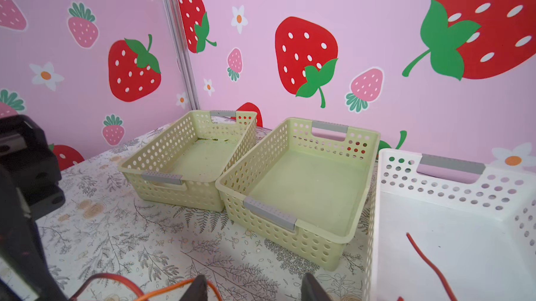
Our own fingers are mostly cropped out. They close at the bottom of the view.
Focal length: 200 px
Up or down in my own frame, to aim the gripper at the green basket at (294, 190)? down
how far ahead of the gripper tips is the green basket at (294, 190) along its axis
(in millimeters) 292 millimeters
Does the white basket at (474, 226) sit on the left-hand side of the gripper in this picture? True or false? false
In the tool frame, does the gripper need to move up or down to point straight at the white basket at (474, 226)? down
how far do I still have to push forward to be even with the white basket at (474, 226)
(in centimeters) 18.4 centimeters
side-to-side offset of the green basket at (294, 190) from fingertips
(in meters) right: 0.087 meters
